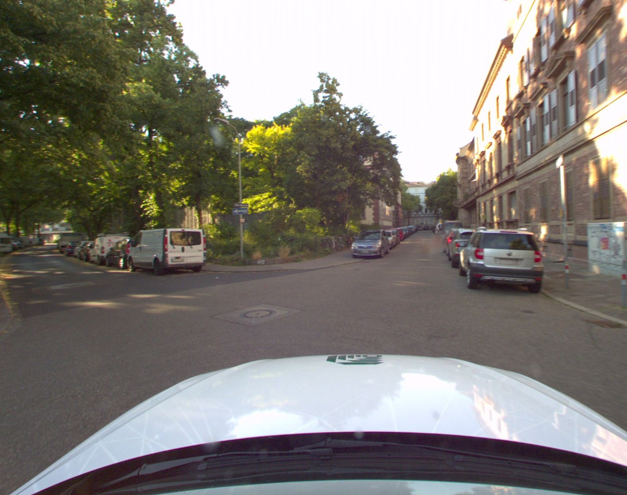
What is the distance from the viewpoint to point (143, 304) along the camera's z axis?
8573mm

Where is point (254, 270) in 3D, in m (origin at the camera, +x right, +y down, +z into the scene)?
(-2.53, 0.97, 15.48)

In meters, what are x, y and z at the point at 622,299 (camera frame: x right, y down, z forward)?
(6.75, 1.14, 6.77)

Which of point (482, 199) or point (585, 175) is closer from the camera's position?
point (585, 175)

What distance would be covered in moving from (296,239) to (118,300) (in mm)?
11076

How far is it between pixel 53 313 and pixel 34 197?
5419 cm

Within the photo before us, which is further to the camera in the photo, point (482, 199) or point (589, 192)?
point (482, 199)

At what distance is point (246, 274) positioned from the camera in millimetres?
14785

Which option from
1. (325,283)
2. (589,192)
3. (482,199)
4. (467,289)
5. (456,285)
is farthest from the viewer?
(482,199)

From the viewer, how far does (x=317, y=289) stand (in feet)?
31.2

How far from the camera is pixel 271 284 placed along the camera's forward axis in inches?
425

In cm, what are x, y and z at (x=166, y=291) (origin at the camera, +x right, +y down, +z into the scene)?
(-422, 124, 1054)

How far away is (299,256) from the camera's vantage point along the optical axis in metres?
18.2

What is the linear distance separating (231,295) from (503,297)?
6.76 m

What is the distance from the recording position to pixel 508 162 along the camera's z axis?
22.1 m

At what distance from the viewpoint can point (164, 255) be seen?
14626 millimetres

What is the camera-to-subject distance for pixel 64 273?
18.4m

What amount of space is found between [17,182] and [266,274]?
1614 cm

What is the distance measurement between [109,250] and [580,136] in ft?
77.0

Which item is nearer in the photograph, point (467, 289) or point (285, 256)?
point (467, 289)

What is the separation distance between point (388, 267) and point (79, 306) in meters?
10.2

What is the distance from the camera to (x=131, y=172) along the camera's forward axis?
23.5 meters

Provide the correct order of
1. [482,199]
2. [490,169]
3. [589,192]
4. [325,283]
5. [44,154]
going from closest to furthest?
[325,283]
[589,192]
[44,154]
[490,169]
[482,199]
